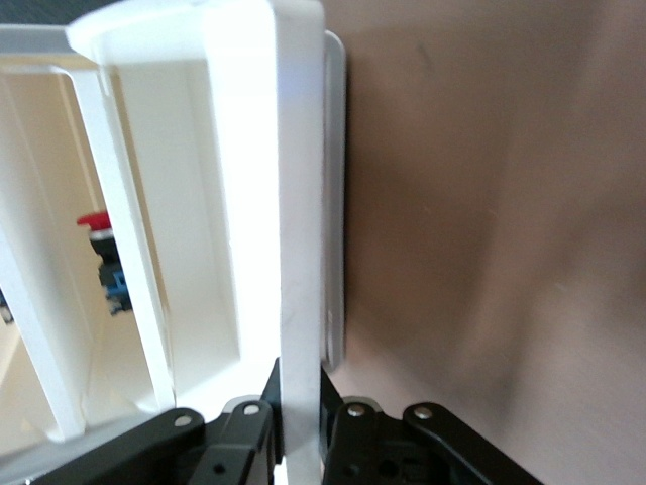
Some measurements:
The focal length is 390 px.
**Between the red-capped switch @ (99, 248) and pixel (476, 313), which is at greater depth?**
red-capped switch @ (99, 248)

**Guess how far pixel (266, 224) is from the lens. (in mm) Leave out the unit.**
220

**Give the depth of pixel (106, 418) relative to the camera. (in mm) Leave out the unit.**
290

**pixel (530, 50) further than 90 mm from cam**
Yes

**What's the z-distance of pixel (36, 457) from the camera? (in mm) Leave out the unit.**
258

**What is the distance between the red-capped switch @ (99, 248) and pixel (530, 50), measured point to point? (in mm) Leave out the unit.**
290

